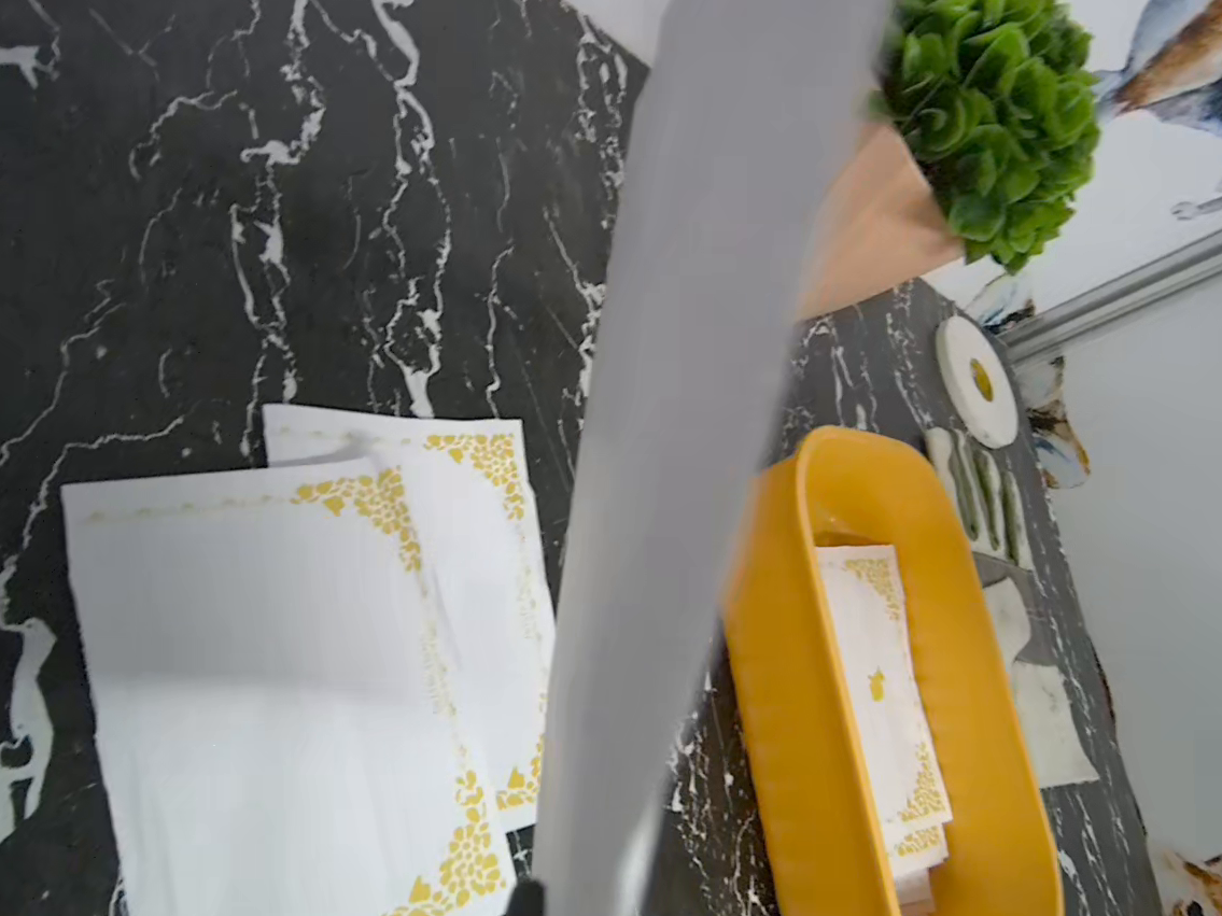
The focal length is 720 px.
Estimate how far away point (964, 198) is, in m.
0.337
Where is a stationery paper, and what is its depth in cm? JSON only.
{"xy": [312, 850], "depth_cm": 20.2}
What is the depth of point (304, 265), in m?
0.266
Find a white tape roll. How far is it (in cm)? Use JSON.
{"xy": [973, 370], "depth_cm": 66.9}
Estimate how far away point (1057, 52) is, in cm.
33.0
